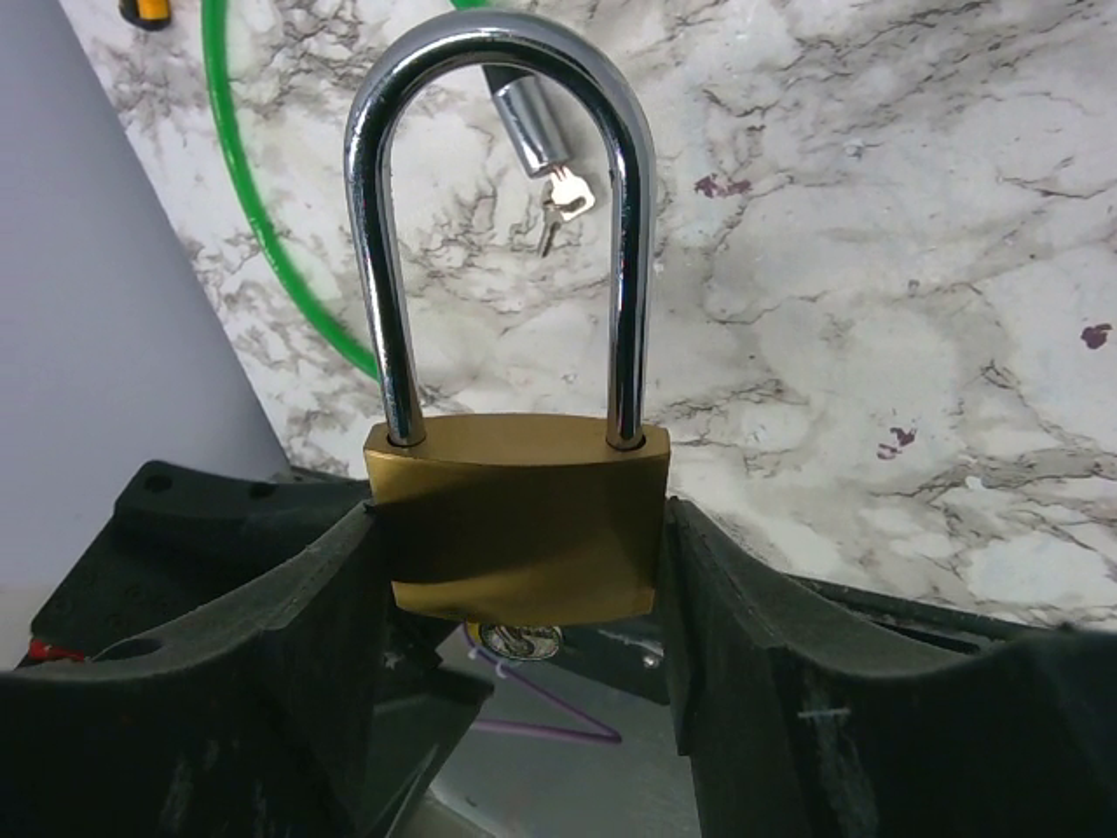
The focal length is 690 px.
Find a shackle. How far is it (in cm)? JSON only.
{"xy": [482, 35], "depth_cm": 8.8}
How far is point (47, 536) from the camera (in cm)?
59.5
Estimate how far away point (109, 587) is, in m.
0.196
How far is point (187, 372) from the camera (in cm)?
67.3
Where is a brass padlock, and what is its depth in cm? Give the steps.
Location: (520, 519)
Endpoints: (373, 325), (646, 310)
Size in pixels = √((646 − 373)² + (325 − 310)²) = 273 px
Physical size ≈ 4.6 cm
Distance = focal length × physical size ÷ size in pixels = 690 × 4.6 ÷ 273 = 11.6 cm
